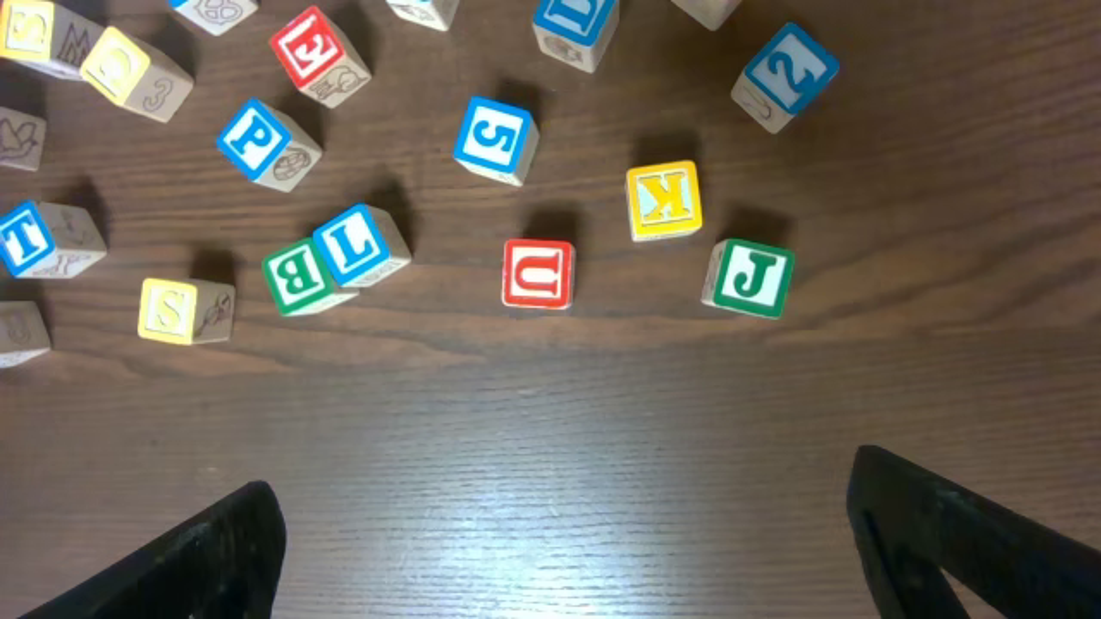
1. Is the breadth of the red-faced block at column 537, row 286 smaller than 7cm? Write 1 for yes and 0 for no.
1
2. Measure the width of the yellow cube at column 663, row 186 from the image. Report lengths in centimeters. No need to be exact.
about 3cm
